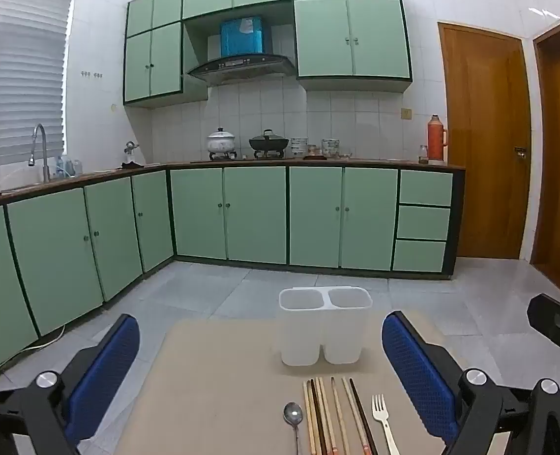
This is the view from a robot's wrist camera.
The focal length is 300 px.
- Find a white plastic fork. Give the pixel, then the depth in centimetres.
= <387, 432>, 33 cm
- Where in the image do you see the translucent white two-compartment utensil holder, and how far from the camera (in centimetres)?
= <325, 326>, 47 cm
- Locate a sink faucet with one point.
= <45, 166>
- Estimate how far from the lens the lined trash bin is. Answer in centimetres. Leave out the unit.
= No lined trash bin in this image
